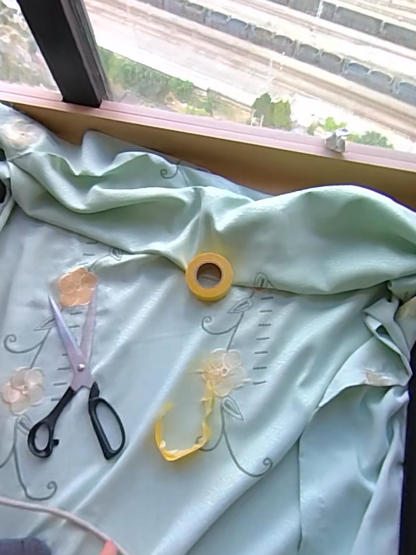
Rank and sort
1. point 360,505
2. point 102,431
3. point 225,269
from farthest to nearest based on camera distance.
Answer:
point 225,269 → point 102,431 → point 360,505

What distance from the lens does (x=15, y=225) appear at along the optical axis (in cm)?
61.1

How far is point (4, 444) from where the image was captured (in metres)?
0.500

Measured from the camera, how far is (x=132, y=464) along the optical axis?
479mm

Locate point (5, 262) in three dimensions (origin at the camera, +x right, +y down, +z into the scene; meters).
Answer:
(-0.313, -0.022, 0.591)

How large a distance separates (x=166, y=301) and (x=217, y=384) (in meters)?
0.139

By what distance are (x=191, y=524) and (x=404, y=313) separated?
37.9 centimetres

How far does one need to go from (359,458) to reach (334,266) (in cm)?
24.8

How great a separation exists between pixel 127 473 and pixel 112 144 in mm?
510

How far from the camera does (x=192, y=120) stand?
619 millimetres

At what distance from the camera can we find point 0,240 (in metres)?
0.601

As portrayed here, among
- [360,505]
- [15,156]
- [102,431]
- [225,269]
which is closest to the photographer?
[360,505]

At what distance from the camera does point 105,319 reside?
0.558m

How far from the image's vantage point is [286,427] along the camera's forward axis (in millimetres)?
481

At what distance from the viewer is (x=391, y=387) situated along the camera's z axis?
493mm

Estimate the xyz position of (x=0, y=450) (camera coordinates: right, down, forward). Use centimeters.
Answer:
(-27.0, 22.5, 49.7)

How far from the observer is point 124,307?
0.564 metres

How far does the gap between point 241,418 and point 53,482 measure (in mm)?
250

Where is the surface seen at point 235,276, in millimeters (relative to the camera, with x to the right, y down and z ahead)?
(40, -1, 562)

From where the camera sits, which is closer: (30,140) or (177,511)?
(177,511)

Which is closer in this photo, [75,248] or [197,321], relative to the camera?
[197,321]

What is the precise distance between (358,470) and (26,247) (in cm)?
56.1

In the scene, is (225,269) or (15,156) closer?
(225,269)
